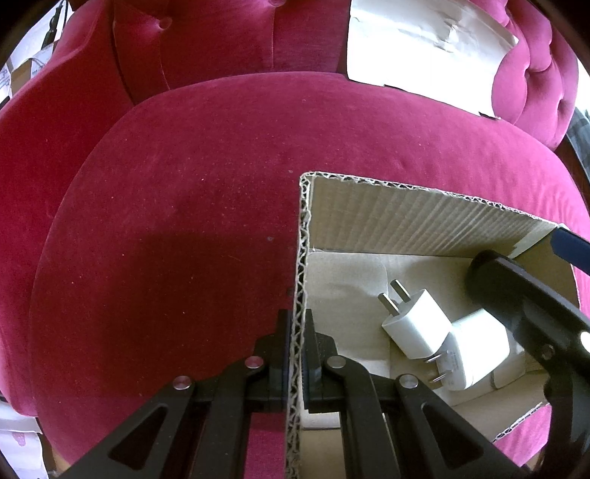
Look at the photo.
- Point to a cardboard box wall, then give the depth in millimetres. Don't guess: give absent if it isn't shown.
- [300, 297], 76 millimetres
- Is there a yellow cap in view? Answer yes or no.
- no
